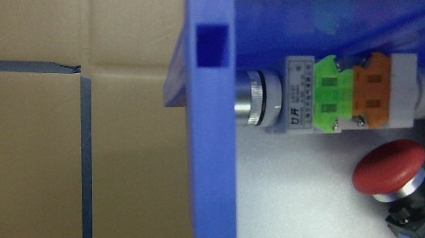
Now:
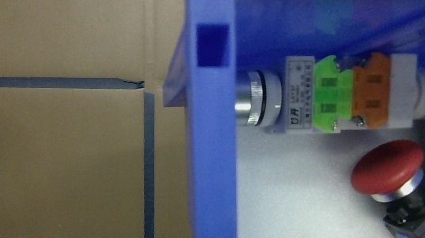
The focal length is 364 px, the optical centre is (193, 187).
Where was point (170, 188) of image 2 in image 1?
[107, 173]
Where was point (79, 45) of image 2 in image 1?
[13, 28]
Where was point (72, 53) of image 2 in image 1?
[6, 35]
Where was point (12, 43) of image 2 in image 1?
out of view
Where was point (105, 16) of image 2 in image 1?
out of view
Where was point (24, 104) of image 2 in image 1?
out of view
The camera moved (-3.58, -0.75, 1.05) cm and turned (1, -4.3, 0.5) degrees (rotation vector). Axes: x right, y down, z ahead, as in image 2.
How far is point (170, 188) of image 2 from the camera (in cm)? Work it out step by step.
Match in image 1: (107, 173)
Lens distortion: small
Without the rotation = (107, 173) rotated by (-1, 4.3, -0.5) degrees = (135, 180)
Shift in x = 135 - 170 = -35 px
Pixels from centre = 135 - 193 = -58 px
Depth = (focal length · move right - pixels from centre · move ahead) / shift = (364 · (-3.58) - (-58) · 1.05) / (-35) = (-1303.12 - (-60.9)) / (-35) = -1242.22 / (-35) = 35.5 cm
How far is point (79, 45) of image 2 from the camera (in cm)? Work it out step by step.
Match in image 1: (13, 28)
Lens distortion: small
Without the rotation = (13, 28) rotated by (-1, 4.3, -0.5) degrees = (46, 42)
Shift in x = 46 - 79 = -33 px
Pixels from centre = 46 - 193 = -147 px
Depth = (focal length · move right - pixels from centre · move ahead) / shift = (364 · (-3.58) - (-147) · 1.05) / (-33) = (-1303.12 - (-154.35)) / (-33) = -1148.77 / (-33) = 34.8 cm
